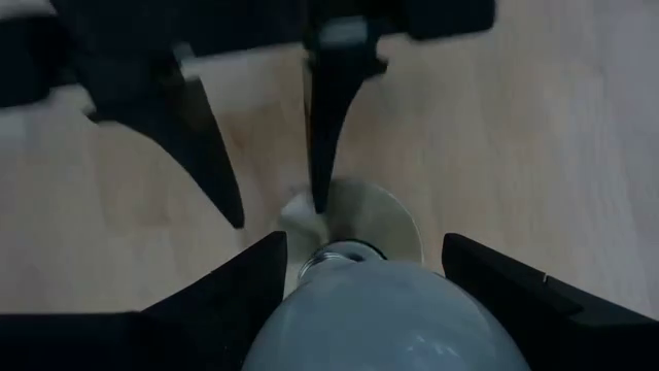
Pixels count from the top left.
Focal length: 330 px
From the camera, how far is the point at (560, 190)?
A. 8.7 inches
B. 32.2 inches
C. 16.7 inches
A
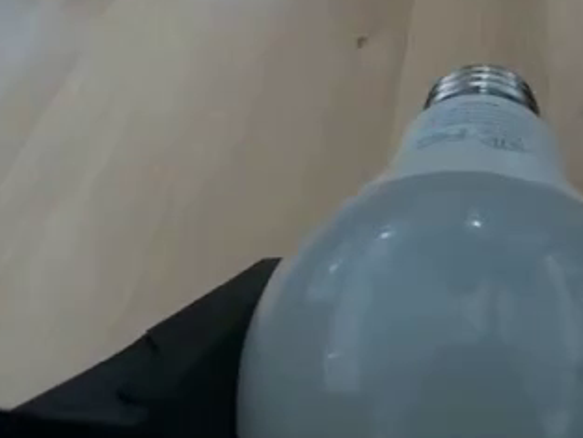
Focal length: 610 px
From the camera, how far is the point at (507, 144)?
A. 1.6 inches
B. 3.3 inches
B
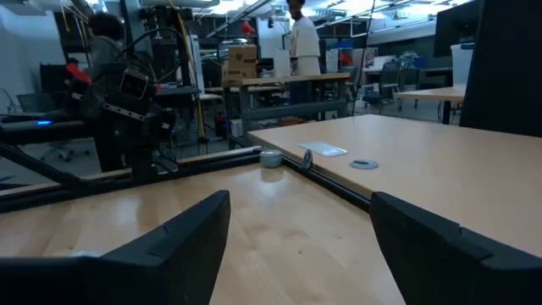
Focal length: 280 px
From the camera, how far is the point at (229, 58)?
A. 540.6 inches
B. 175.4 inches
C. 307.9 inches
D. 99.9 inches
D
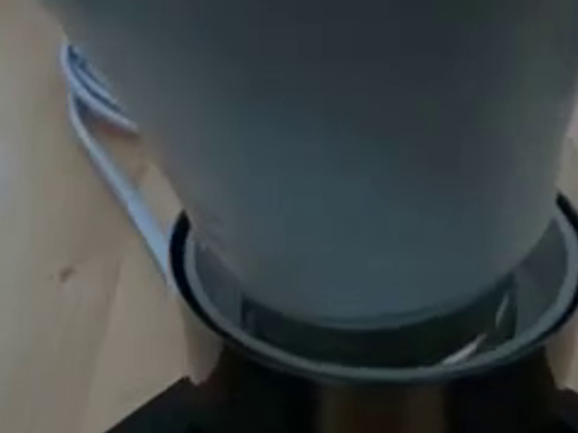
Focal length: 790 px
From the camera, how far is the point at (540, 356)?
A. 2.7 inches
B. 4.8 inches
A
